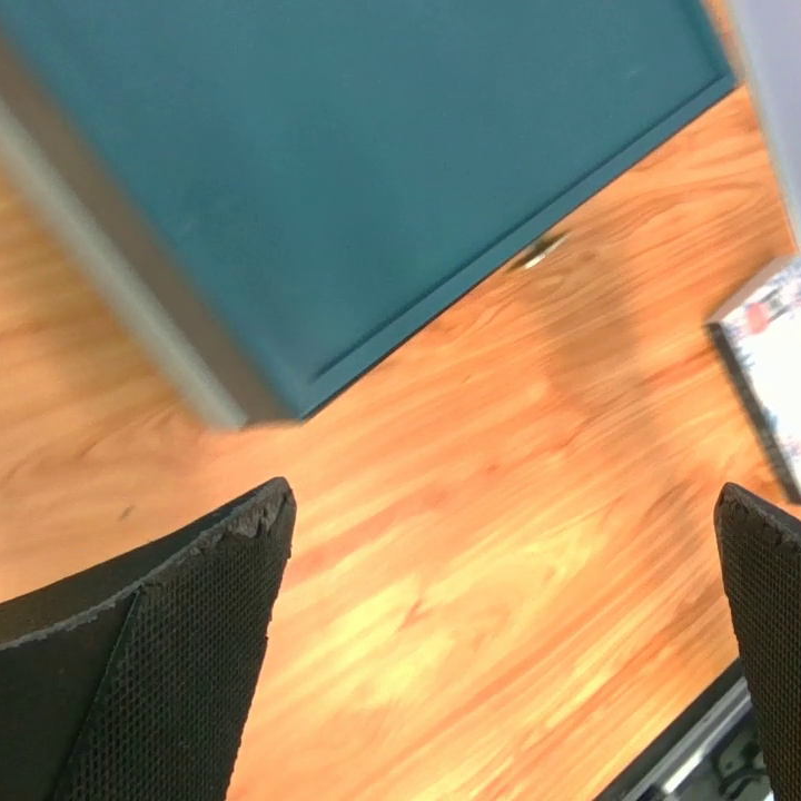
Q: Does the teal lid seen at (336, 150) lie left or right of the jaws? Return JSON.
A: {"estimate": "left"}
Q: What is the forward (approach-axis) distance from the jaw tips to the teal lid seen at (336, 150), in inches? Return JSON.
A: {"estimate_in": 6.7}
